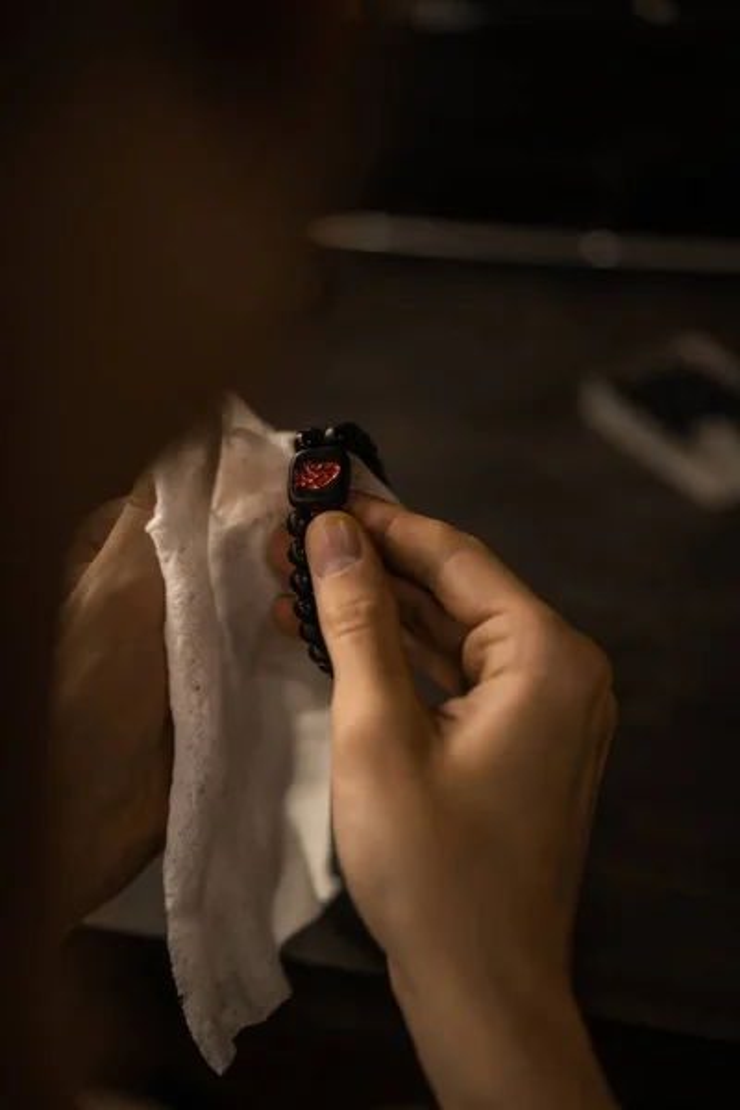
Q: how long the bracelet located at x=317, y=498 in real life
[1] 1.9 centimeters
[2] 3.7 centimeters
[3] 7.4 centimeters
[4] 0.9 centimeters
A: 3
